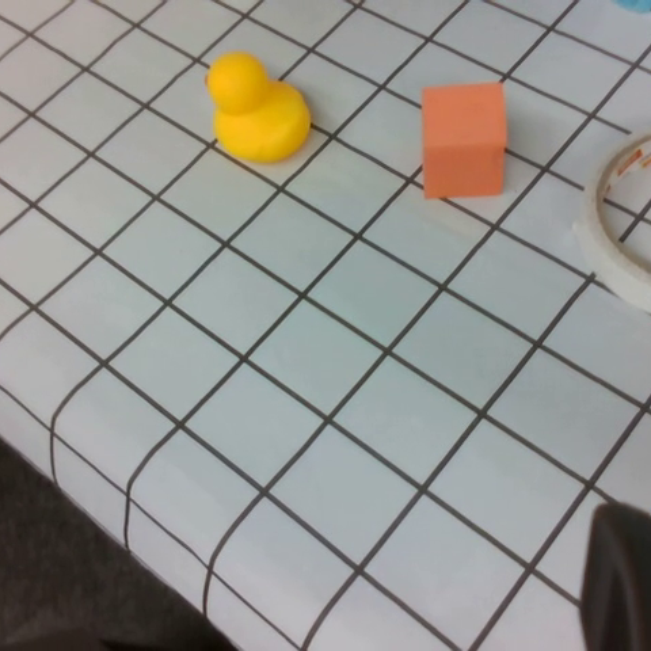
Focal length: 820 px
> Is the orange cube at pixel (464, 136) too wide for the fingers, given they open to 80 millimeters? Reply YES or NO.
NO
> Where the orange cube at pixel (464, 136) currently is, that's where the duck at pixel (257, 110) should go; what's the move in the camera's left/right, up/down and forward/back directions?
92 millimeters to the right, 22 millimeters down and 40 millimeters back
